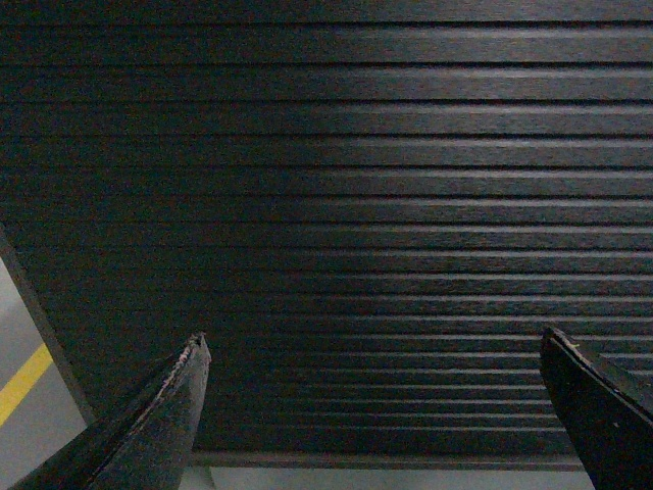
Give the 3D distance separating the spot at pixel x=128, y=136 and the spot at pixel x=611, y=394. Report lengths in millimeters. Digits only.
310
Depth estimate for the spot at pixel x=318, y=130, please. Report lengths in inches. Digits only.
11.1
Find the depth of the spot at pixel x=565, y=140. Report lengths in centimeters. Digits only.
28.6
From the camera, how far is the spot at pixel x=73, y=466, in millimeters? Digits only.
62
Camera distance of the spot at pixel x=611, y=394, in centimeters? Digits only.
7.9
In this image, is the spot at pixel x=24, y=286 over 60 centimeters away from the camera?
no
